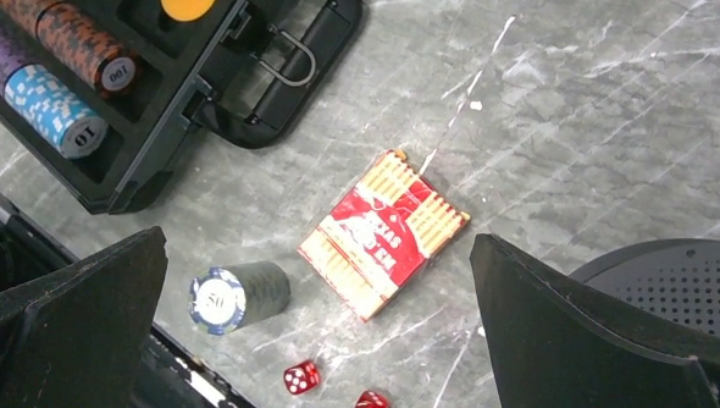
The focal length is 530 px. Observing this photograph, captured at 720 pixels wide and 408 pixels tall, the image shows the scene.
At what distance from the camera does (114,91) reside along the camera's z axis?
365 mm

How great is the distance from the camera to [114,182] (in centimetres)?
35.6

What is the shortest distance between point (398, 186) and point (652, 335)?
25.6 cm

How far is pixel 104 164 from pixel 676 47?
0.385 m

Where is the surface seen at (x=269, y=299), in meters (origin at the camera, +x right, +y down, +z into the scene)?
(-0.059, 0.061, 0.342)

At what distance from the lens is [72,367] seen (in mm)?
98

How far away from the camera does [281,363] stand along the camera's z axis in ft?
1.227

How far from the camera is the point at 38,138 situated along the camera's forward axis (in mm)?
375

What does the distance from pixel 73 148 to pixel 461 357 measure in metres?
0.301

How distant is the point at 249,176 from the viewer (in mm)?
385

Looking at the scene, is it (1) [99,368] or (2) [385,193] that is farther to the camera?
(2) [385,193]

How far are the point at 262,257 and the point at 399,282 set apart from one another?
0.107 m

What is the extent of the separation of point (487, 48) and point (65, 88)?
0.296m

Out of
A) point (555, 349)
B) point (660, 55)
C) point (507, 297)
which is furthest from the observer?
point (660, 55)

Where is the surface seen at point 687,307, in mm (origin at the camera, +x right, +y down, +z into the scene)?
(148, 46, 248)

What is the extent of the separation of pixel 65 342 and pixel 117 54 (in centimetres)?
30.3

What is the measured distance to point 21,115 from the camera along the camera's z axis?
0.380 meters

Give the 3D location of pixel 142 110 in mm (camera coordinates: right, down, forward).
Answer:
(-156, -67, 369)

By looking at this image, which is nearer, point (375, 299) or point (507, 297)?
point (507, 297)

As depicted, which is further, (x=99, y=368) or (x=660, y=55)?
(x=660, y=55)

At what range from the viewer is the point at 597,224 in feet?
1.054

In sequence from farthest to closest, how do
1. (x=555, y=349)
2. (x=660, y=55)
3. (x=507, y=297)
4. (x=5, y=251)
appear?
(x=5, y=251)
(x=660, y=55)
(x=507, y=297)
(x=555, y=349)

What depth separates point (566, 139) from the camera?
0.327 meters
